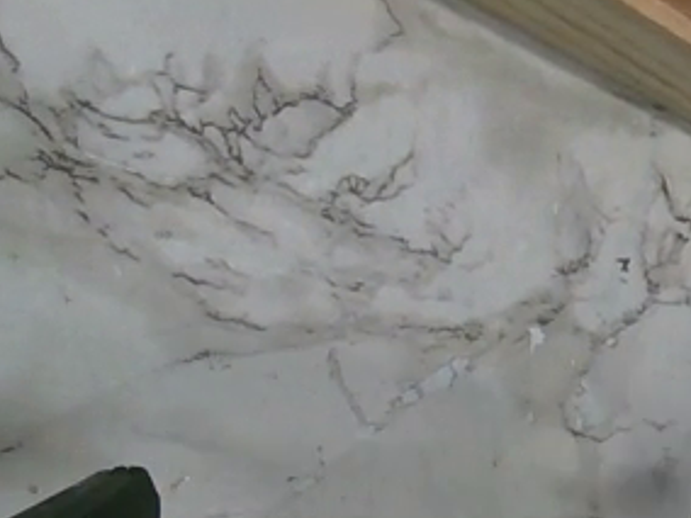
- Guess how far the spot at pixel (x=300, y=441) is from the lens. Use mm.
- 277 millimetres
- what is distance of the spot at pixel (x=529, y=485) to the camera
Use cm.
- 31.9 centimetres
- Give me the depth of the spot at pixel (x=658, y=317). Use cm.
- 34.5 centimetres
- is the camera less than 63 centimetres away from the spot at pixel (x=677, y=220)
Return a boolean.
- true
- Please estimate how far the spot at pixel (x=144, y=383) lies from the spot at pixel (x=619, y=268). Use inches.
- 6.8 inches
